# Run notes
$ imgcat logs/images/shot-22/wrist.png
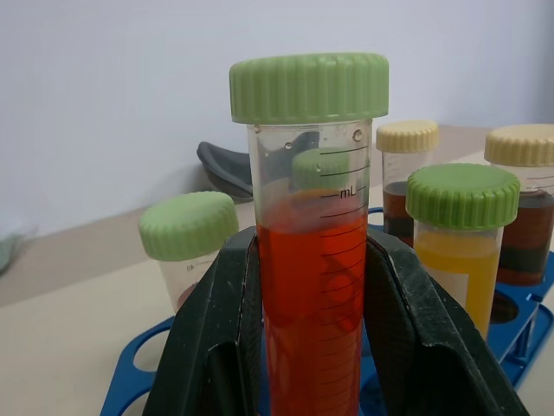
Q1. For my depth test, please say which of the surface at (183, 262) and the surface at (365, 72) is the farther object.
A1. surface at (183, 262)

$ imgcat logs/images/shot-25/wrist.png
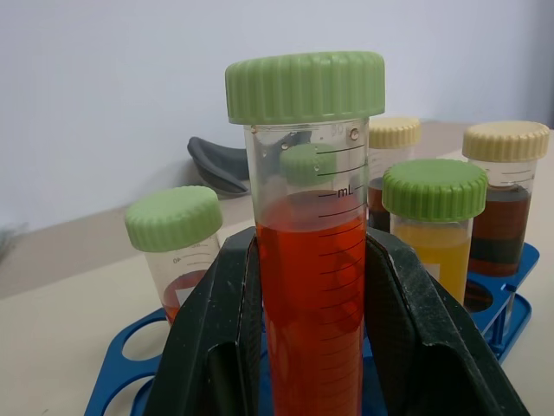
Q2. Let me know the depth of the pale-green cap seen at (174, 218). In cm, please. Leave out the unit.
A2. 12.3

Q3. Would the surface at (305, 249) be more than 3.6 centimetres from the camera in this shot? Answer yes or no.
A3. yes

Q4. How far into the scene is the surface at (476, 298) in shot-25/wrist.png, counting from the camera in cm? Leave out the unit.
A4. 17.1

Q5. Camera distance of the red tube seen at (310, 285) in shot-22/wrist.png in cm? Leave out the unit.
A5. 8.0

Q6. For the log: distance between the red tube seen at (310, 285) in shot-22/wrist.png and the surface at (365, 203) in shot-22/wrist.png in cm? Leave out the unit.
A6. 2.5

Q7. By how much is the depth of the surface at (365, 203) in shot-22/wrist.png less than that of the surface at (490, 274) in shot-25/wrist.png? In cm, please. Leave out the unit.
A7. 9.1

